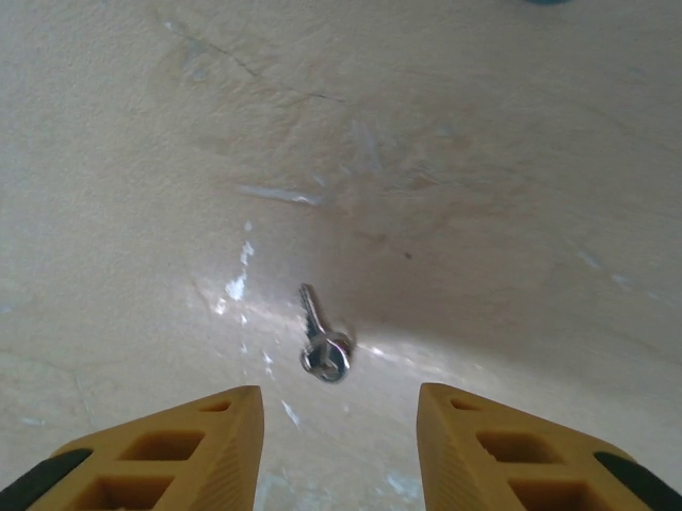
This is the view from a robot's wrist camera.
### Give the 3D distance separating the spot at pixel <120, 227> and the spot at pixel <293, 257>. (Unit: mm) No need to be exact.
58 mm.

### Looking at this photo, is the spot at pixel <43, 362> farther from the camera than the spot at pixel <120, 227>? Yes or no?
Yes.

### How far back from the lens is the spot at pixel <145, 458> (mm)? No need to be exact.
71 mm.

### Which is more close to camera, the spot at pixel <114, 348> or the spot at pixel <366, 297>?
The spot at pixel <366, 297>.

### What is the distance between the camera and the spot at pixel <293, 257> (mm)? No need to be exact.
122 mm.

